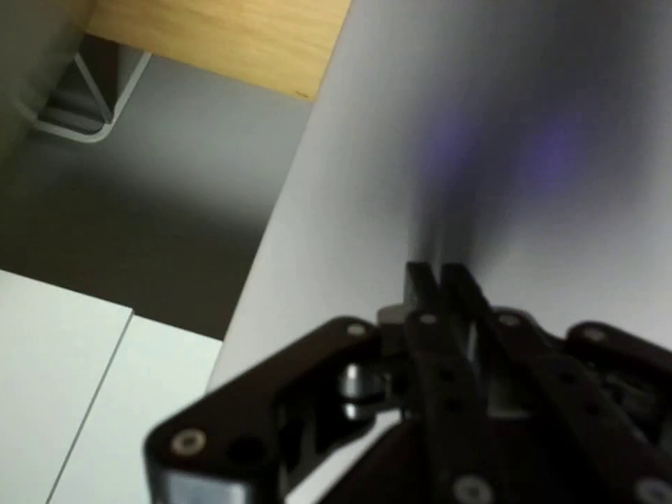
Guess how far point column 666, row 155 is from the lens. Approximately 0.200 m
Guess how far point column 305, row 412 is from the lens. Approximately 0.106 m
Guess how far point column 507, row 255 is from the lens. Approximately 0.198 m
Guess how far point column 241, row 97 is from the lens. Approximately 1.082 m
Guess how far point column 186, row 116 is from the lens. Approximately 1.061 m
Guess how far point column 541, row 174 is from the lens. Approximately 0.200 m
